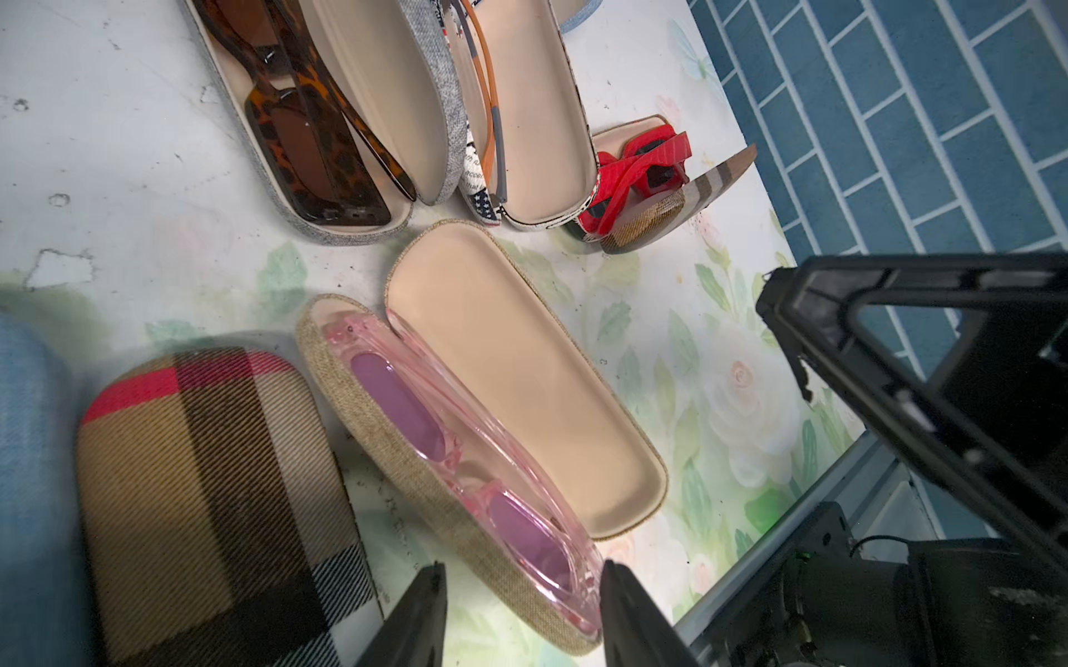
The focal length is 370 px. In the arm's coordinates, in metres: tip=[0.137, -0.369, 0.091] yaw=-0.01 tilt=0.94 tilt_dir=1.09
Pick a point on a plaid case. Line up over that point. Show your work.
Plaid case: pixel (231, 575)
Going straight down, the gripper lands at: (421, 535)
Error right in the picture: about -0.064 m
Error up in the picture: about -0.005 m
Picture right, in the arm's axes = (cos(yaw), sin(yaw)) = (cos(-0.01), sin(-0.01)) = (1.000, -0.010)
Picture up, in the arm's axes = (-sin(yaw), cos(yaw)) = (0.010, 1.000)
Move = error right * picture right + error up * picture up = -0.064 * (1.000, -0.010) + (-0.005) * (0.010, 1.000) = (-0.064, -0.004) m
New position = tip + move = (0.137, -0.369) + (-0.064, -0.004) = (0.073, -0.373) m
Distance to move = sqrt((-0.064)^2 + (-0.004)^2) = 0.064 m
Lined up before the move (within 0.02 m)? 0.064 >= 0.02, so no
